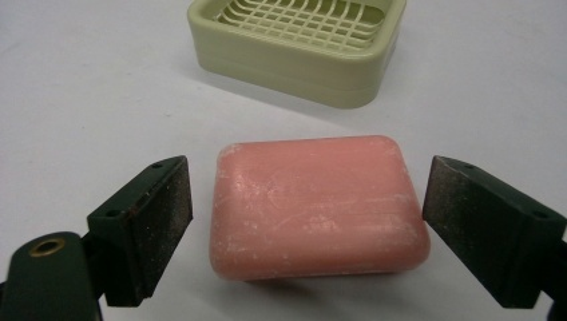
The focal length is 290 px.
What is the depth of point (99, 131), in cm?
16.7
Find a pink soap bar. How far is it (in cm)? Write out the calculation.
Location: (317, 213)
Edges: (313, 139), (321, 274)
Size in pixels = √((321 - 313)² + (274 - 139)²) = 135 px
Real size ≈ 4.8 cm
Depth = focal length × real size / size in pixels = 290 × 4.8 / 135 = 10.3 cm
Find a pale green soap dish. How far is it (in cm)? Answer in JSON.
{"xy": [308, 48], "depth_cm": 14.8}
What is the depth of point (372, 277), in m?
0.117
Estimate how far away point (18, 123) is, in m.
0.174
